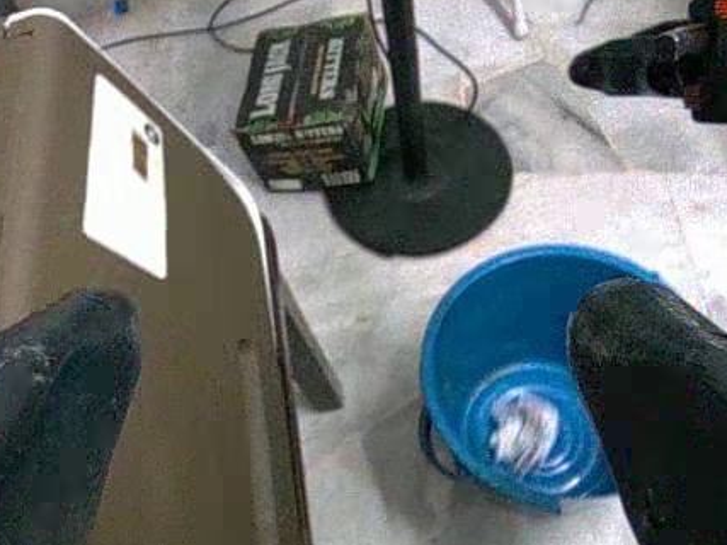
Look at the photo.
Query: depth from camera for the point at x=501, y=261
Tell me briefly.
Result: Roughly 74.1 centimeters.
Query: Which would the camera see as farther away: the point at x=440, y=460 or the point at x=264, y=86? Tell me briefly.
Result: The point at x=264, y=86 is farther.
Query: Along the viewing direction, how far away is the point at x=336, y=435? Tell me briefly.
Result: I'd say 90.9 centimeters.
